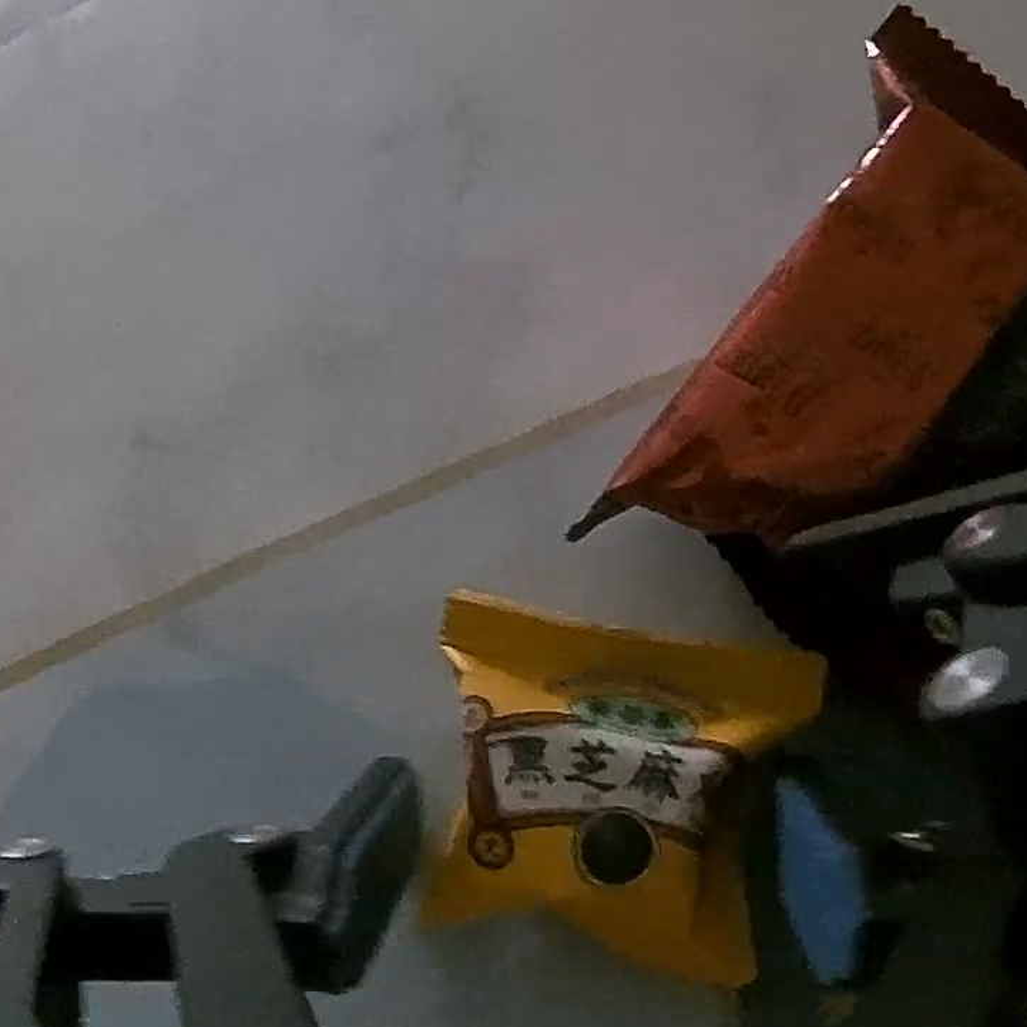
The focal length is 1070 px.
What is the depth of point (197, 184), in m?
0.201
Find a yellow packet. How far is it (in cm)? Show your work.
Pixel: (606, 745)
Opposite edges: (585, 929), (636, 633)
Size in the image = √((636 − 585)² + (929 − 633)²) = 300 px
Physical size ≈ 4.3 cm
Depth = focal length × physical size ÷ size in the image = 1070 × 4.3 ÷ 300 = 15.3 cm
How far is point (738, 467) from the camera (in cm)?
14.5
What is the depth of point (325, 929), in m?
0.098
